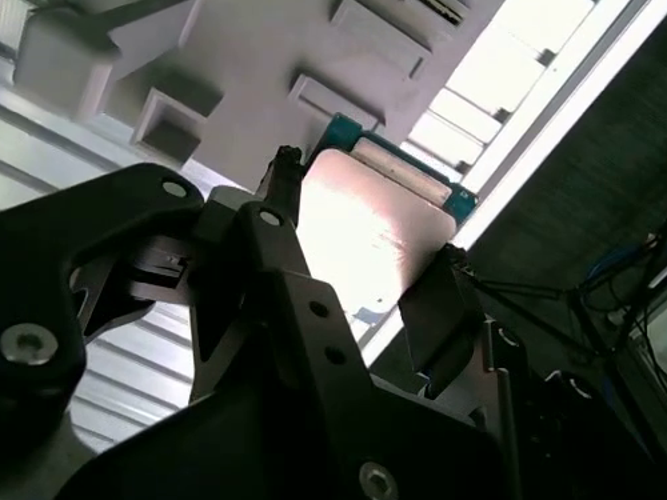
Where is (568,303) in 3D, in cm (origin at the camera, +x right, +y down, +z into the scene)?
(54.6, 12.4, 123.0)

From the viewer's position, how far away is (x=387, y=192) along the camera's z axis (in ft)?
0.448

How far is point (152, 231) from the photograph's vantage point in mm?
96

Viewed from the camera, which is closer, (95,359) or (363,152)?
(363,152)

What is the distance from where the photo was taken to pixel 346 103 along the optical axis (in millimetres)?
310

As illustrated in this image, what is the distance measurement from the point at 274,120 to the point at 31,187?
184 mm

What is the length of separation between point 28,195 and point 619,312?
53.47 inches

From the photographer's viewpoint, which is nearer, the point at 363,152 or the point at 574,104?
the point at 363,152

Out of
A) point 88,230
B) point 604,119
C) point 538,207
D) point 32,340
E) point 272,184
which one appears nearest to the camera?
point 32,340

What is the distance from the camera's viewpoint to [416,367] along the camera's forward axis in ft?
0.444

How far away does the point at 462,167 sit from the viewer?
1.139ft

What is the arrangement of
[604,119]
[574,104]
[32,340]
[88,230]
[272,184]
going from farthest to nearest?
[604,119]
[574,104]
[272,184]
[88,230]
[32,340]

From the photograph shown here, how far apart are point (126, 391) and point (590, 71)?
0.437 meters

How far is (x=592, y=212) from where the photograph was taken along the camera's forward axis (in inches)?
49.75

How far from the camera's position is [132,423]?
0.489 metres

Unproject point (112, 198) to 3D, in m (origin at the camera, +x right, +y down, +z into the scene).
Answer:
(-0.039, -0.009, 0.093)

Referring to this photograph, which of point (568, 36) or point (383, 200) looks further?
point (568, 36)

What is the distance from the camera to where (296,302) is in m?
0.084

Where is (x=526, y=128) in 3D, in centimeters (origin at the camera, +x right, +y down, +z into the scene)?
(11.9, -7.5, 32.9)

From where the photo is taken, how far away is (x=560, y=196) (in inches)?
49.01

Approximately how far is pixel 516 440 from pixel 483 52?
0.274 metres

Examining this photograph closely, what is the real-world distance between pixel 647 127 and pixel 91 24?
4.077ft

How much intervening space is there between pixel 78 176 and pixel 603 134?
1.126m
